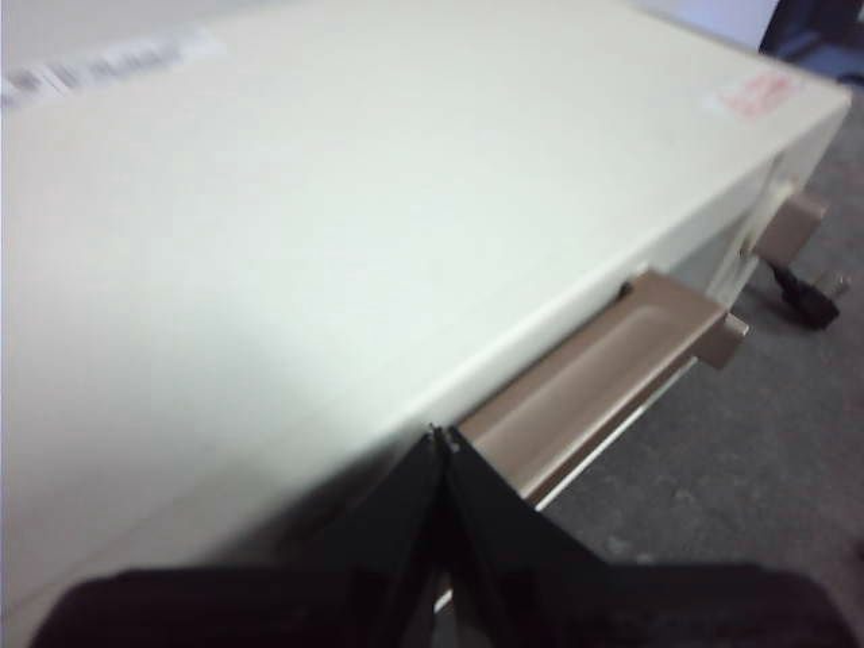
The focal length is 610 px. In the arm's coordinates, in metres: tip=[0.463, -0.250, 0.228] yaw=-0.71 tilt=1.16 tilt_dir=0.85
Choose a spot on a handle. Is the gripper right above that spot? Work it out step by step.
Handle: pixel (608, 371)
Going straight down, the gripper lands at: (446, 475)
Offset right in the picture ≈ 0.044 m
Offset up in the picture ≈ 0.041 m
Picture right, in the arm's axes = (cos(yaw), sin(yaw)) = (cos(-0.71), sin(-0.71)) = (0.758, -0.652)
Picture up, in the arm's axes = (-sin(yaw), cos(yaw)) = (0.652, 0.758)
Move = offset right * picture right + offset up * picture up = 0.044 * (0.758, -0.652) + 0.041 * (0.652, 0.758) = (0.060, 0.002) m
Target = tip + move = (0.463, -0.250) + (0.060, 0.002) = (0.523, -0.248) m
Length of the move = sqrt(0.060^2 + 0.002^2) = 0.060 m
Lined up (within 0.02 m)? 0.060 >= 0.02, so no
